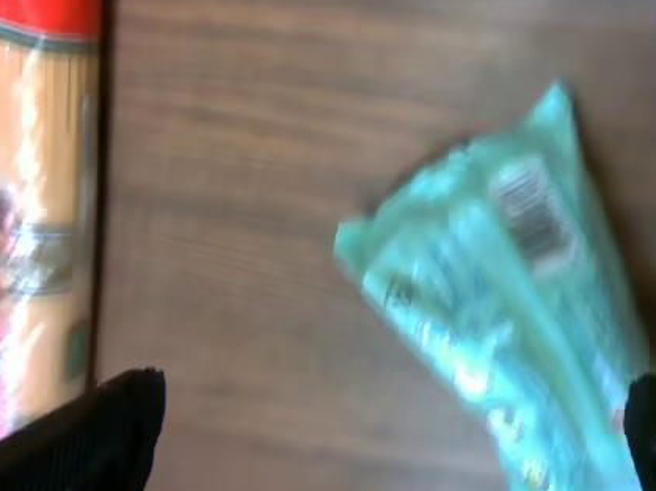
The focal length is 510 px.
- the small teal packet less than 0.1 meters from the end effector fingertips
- yes
